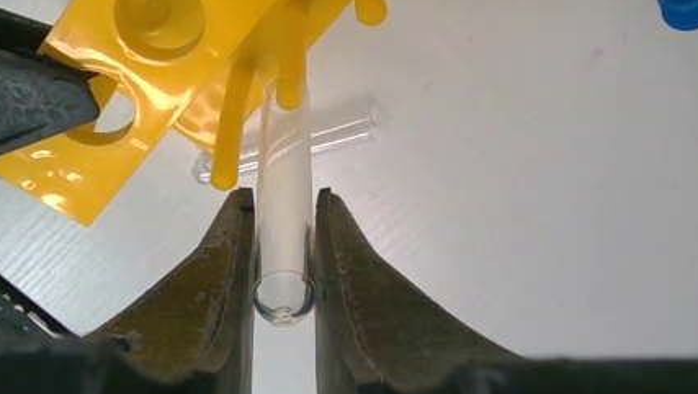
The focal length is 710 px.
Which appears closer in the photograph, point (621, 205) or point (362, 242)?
point (362, 242)

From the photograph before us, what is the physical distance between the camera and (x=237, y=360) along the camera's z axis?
80 millimetres

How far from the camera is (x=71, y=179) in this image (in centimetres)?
19.2

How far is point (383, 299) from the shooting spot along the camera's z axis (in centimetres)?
9.1

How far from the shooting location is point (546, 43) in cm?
26.0

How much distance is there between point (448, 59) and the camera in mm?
266

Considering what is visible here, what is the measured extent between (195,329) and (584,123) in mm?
226

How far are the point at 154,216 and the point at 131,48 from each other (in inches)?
5.83

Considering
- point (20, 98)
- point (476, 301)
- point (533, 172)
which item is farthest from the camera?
point (476, 301)

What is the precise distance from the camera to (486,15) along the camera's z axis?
25.7 centimetres

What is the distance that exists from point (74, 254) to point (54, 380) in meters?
0.31

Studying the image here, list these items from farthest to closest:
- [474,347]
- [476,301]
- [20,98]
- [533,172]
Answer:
1. [476,301]
2. [533,172]
3. [20,98]
4. [474,347]

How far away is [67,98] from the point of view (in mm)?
170

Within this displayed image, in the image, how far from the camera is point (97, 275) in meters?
0.32

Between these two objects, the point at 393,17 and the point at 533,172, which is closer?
the point at 393,17

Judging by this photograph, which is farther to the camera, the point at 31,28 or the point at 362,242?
the point at 31,28

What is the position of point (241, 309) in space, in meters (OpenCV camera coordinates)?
(-0.014, 0.014, 0.090)

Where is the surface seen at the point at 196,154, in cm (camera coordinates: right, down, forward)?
(-6.4, -1.8, 29.1)

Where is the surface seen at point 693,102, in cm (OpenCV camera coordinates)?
(12.6, -3.5, 26.6)

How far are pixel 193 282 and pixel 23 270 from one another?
267mm

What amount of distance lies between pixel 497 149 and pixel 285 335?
0.13 meters

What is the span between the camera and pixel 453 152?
0.28 meters

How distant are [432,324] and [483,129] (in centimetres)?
20.4
